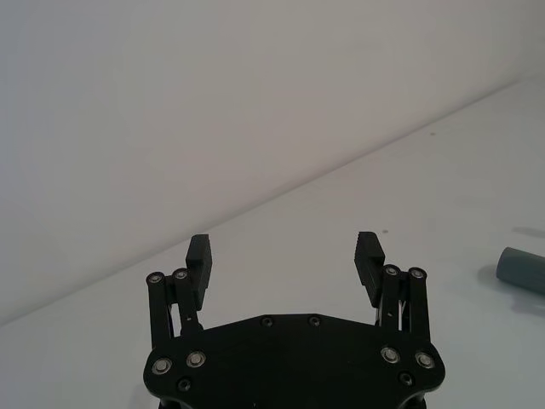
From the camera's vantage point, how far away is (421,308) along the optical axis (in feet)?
0.410

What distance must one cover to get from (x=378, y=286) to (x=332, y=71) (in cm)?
36.6

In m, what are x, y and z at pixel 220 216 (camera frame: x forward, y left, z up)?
(0.427, 0.065, -0.013)

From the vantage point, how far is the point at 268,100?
401 mm

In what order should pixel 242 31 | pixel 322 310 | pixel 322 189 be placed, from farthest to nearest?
pixel 322 189 → pixel 242 31 → pixel 322 310

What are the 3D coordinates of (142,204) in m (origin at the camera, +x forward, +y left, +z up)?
(0.365, 0.141, 0.002)

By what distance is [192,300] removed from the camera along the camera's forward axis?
12.9 cm

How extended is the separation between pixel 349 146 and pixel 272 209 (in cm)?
18.0

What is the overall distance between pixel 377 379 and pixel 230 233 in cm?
30.4

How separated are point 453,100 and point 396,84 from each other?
16.6cm

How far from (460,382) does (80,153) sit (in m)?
0.355

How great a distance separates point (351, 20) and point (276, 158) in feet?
0.652

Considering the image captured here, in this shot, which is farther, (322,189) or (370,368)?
(322,189)

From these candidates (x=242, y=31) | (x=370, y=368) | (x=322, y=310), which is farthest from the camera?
(x=242, y=31)

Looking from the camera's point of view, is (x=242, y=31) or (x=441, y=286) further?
(x=242, y=31)

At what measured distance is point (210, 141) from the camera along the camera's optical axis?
15.02 inches

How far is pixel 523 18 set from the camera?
0.628m

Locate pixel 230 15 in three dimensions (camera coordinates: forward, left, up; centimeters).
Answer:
(33.6, 4.2, 19.1)

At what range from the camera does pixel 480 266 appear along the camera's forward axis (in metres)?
0.296

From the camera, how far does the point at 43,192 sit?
306 mm

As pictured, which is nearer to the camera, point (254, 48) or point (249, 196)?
point (254, 48)

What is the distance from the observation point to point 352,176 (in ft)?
1.508

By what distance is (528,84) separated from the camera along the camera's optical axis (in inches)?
27.64
